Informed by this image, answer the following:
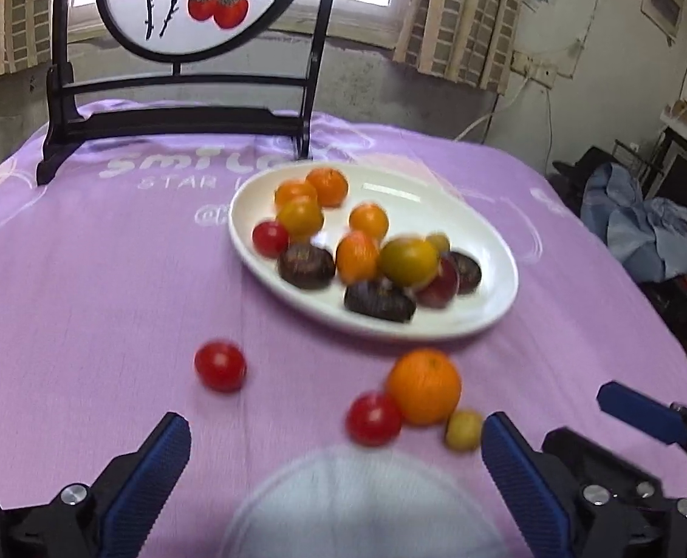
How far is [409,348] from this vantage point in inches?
10.26

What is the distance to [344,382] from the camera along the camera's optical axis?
0.23m

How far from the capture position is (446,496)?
0.585 feet

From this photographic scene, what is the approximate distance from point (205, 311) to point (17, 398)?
0.15 metres

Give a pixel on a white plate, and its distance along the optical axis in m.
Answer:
(486,255), 0.348 m

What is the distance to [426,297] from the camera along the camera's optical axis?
274mm

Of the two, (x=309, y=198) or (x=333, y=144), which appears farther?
(x=333, y=144)

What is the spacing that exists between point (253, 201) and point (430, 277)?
0.17m

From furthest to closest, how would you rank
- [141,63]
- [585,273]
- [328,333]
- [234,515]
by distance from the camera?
[141,63], [585,273], [328,333], [234,515]

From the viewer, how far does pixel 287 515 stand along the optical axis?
0.16m

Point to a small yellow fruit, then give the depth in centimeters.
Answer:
(464,430), 19.3 centimeters

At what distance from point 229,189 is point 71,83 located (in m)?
0.30

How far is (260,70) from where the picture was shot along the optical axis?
94.3 centimetres

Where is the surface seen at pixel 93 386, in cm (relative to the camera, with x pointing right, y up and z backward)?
(-15.2, -6.2, -18.3)

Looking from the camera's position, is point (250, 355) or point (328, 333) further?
point (328, 333)

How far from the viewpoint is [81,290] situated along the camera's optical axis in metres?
0.23

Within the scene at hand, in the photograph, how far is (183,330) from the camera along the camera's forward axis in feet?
0.76

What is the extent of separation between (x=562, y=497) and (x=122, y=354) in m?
0.24

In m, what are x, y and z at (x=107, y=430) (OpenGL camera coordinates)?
(-0.132, -0.082, -0.166)
